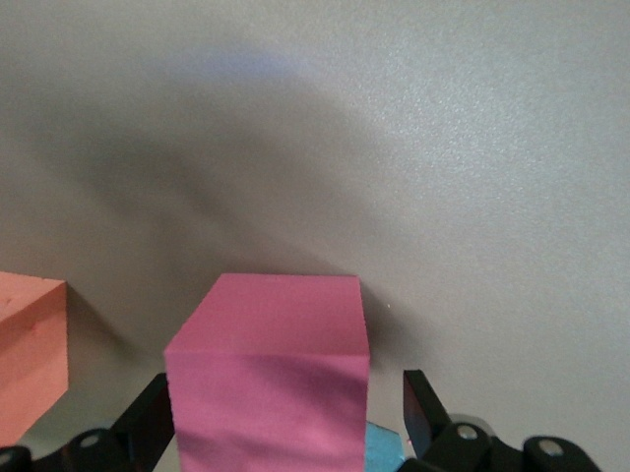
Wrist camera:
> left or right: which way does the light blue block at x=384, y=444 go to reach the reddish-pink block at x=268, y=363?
Left
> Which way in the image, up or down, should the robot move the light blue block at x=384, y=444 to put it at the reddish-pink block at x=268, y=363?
Up
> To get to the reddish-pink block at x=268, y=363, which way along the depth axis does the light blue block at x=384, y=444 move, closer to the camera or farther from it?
Closer
